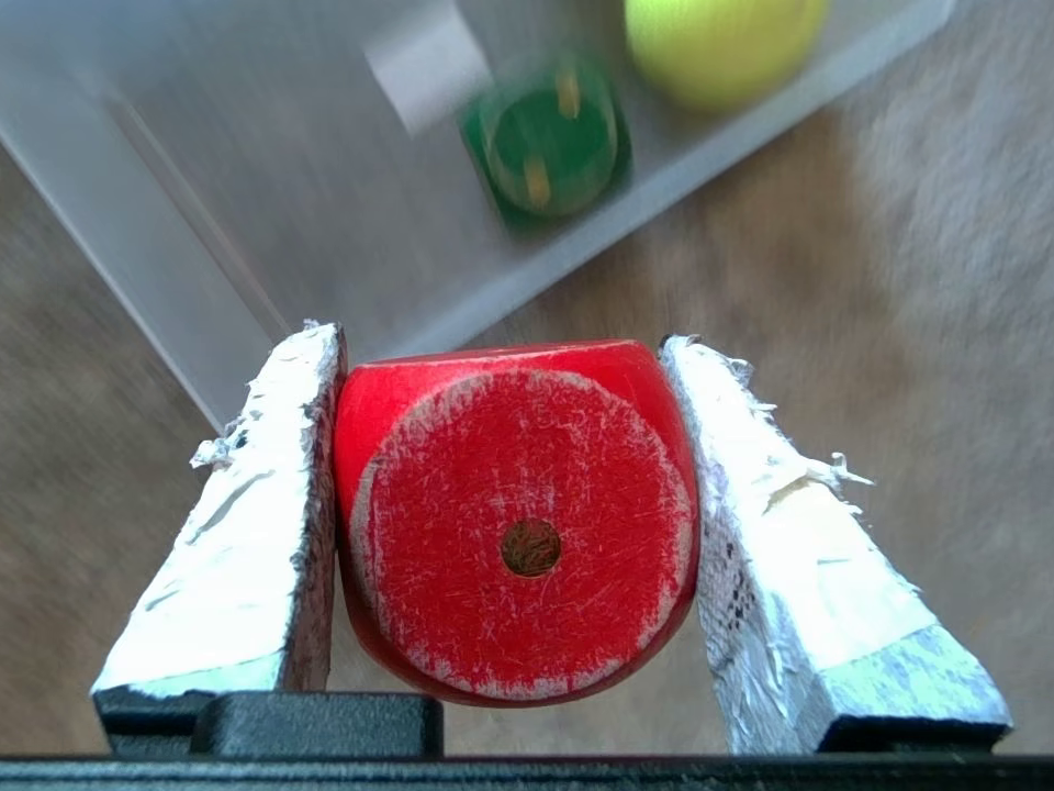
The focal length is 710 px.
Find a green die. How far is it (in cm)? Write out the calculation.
Location: (548, 144)
Edge pixels: (481, 173), (615, 111)
Size in the image = √((615 - 481)² + (173 - 111)²) = 148 px
True size ≈ 5.3 cm
Distance = focal length · true size / size in the image = 710 · 5.3 / 148 = 25.4 cm
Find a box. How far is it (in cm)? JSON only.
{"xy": [179, 220], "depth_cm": 31.0}
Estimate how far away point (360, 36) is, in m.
0.298
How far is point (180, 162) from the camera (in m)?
0.308
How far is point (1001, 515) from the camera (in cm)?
31.9
